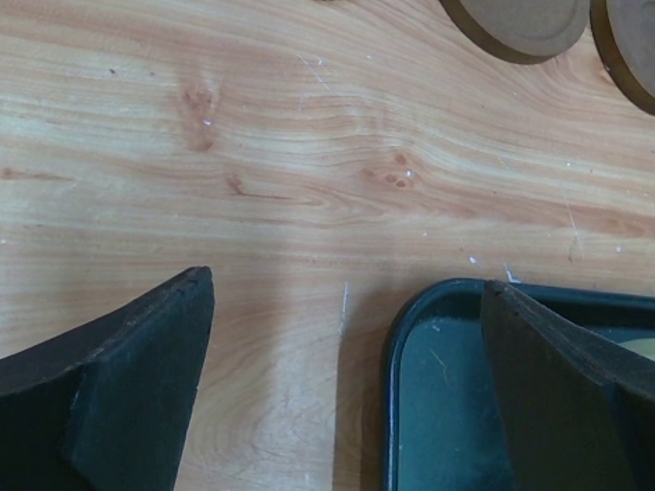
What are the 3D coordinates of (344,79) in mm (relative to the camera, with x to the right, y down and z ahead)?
(7, -74, 239)

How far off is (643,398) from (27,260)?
17.9 cm

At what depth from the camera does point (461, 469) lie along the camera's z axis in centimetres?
23.5

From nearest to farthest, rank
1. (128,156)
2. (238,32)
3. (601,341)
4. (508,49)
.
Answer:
(601,341) < (128,156) < (238,32) < (508,49)

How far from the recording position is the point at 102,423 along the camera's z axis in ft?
0.29

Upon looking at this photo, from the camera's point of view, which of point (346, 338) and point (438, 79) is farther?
point (438, 79)

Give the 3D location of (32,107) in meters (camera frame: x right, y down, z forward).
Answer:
(-0.101, -0.047, 0.186)

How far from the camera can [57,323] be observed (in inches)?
7.15

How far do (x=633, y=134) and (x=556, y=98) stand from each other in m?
0.06

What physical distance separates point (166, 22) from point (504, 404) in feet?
0.59

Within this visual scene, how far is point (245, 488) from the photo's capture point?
19.9 centimetres

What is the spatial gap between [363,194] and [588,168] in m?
0.15

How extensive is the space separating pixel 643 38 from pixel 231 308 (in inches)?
11.75

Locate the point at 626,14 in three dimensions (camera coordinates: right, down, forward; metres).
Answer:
(0.182, -0.140, 0.314)

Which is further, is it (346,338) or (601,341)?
(346,338)

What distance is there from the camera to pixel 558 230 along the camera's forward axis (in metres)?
0.28

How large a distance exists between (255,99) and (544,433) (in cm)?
16.8

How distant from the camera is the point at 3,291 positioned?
0.18 metres

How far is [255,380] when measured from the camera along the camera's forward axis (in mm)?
206

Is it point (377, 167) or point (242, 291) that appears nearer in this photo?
point (242, 291)

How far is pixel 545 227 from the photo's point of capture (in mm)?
277

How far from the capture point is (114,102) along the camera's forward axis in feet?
0.65

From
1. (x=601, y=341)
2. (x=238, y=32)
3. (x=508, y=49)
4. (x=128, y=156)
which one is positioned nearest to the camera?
(x=601, y=341)
